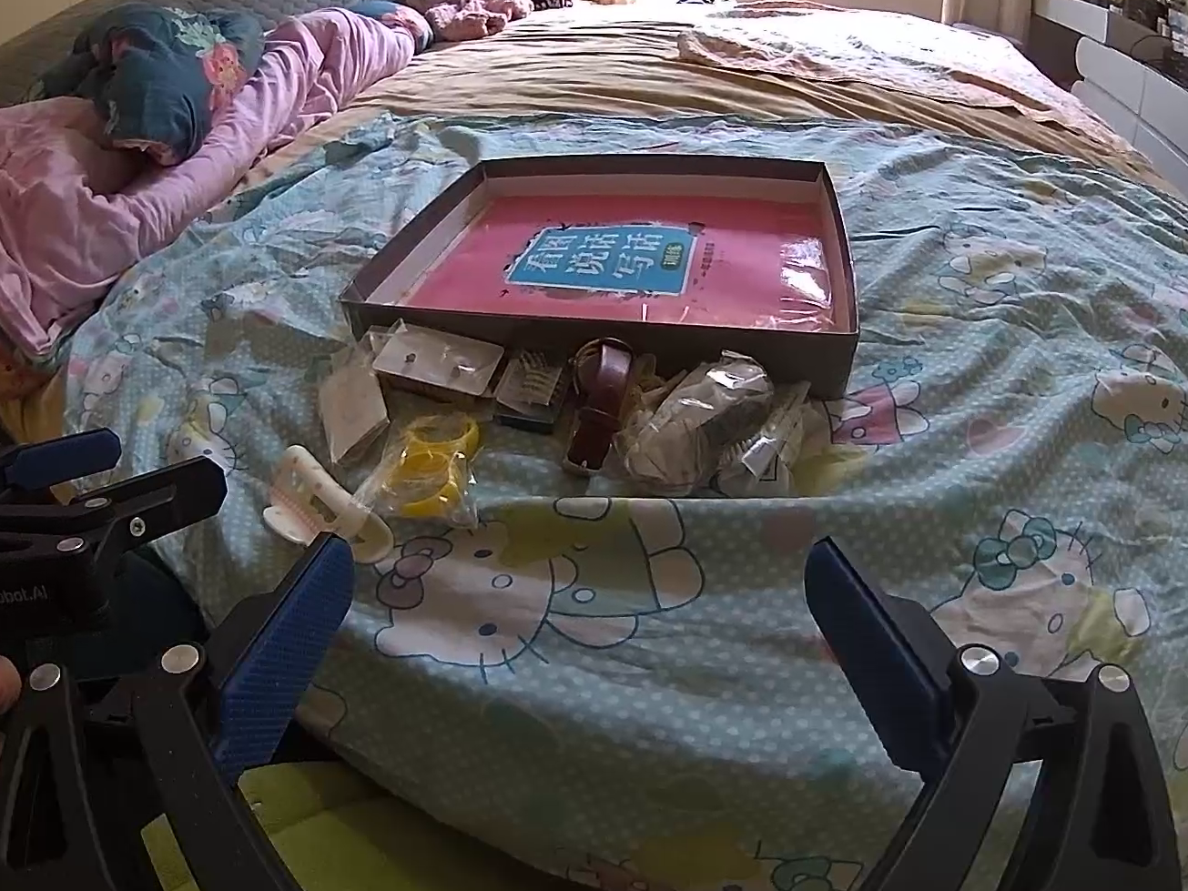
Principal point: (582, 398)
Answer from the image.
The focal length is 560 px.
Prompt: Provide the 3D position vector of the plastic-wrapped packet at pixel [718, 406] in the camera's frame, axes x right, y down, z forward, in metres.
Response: (0.059, 0.008, 0.232)

